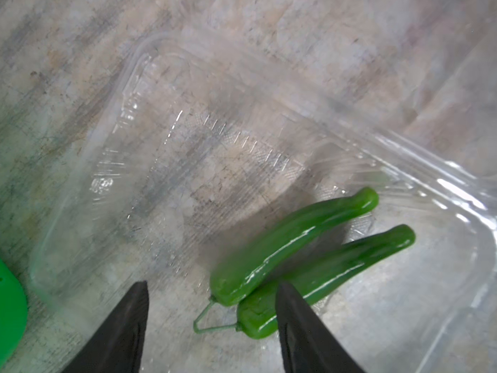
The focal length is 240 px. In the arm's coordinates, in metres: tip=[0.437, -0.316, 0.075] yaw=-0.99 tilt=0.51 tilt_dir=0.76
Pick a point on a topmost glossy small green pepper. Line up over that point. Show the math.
Topmost glossy small green pepper: pixel (238, 275)
Spot straight below the gripper: (222, 247)
Error right in the picture: about 0.010 m
Error up in the picture: about -0.008 m
Picture right, in the arm's axes = (cos(yaw), sin(yaw)) = (cos(-0.99), sin(-0.99)) = (0.549, -0.836)
Picture up, in the arm's axes = (-sin(yaw), cos(yaw)) = (0.836, 0.549)
Move = error right * picture right + error up * picture up = 0.010 * (0.549, -0.836) + (-0.008) * (0.836, 0.549) = (-0.001, -0.013) m
Target = tip + move = (0.437, -0.316) + (-0.001, -0.013) = (0.436, -0.329) m
Length of the move = sqrt((-0.001)^2 + (-0.013)^2) = 0.013 m
Lined up to begin with (within 0.02 m)? 0.013 < 0.02, so yes
